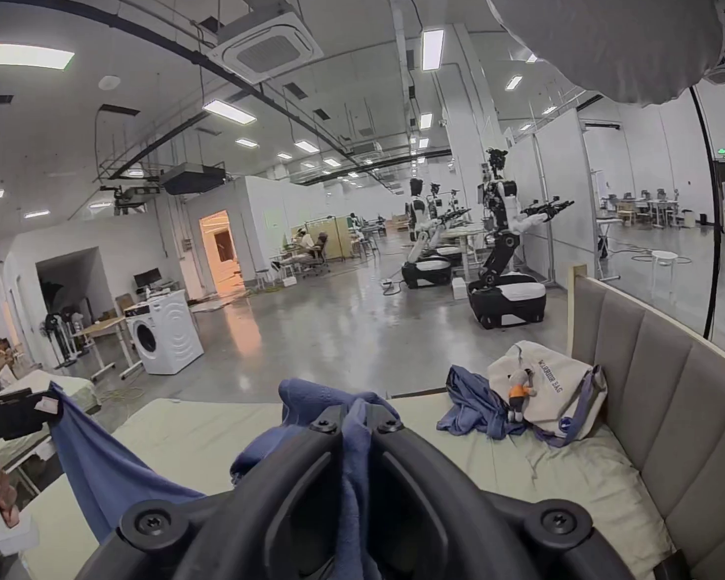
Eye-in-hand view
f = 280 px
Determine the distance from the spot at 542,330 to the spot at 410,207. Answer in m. approx. 2.51m
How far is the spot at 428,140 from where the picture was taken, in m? approx. 6.75m
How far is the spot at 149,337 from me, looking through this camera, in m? approx. 2.52m
